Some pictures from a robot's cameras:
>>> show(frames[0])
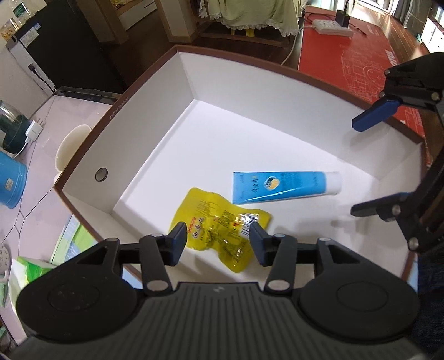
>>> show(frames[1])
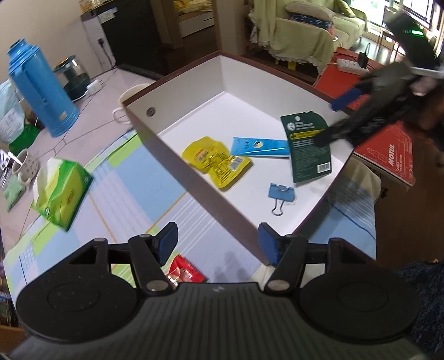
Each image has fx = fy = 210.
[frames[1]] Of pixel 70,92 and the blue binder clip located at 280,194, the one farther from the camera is pixel 70,92.
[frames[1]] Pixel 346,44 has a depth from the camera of 63 in.
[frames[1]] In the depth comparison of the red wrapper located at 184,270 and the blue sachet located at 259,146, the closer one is the red wrapper.
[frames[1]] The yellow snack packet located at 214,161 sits 14 in from the camera.
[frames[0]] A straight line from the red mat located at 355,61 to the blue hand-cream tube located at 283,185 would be 22 in long.
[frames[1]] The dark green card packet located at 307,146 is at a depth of 12 in.
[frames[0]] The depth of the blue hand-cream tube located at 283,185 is 10 in.
